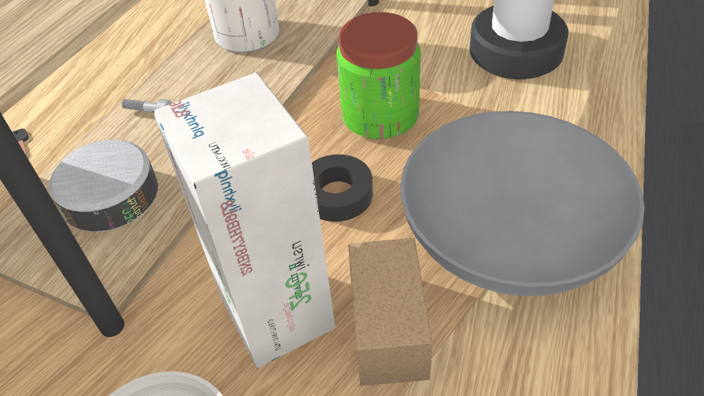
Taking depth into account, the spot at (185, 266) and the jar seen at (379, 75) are 0.232 m apart.
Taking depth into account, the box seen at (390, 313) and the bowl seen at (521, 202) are 0.187 m apart.
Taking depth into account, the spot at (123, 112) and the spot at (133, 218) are 0.156 m apart.
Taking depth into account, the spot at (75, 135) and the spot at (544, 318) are 0.484 m apart.
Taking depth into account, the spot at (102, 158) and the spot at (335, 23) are 0.317 m apart.
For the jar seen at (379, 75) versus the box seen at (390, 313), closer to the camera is the box.
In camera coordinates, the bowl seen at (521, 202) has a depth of 0.559 m.
